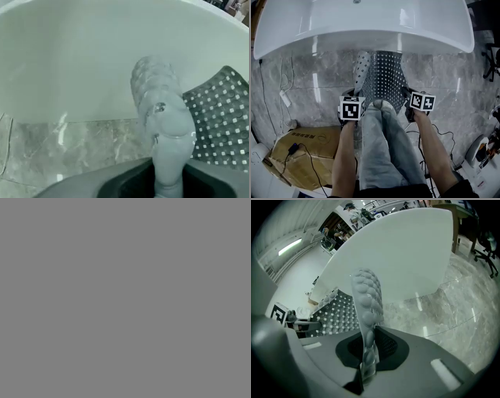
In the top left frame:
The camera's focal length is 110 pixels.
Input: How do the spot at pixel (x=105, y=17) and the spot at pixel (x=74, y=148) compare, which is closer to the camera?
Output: The spot at pixel (x=105, y=17), I think.
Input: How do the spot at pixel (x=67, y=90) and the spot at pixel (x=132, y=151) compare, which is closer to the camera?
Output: The spot at pixel (x=67, y=90), I think.
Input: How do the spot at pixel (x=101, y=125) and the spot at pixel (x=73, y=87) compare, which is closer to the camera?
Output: The spot at pixel (x=73, y=87), I think.
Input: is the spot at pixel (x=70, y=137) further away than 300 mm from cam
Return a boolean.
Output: true
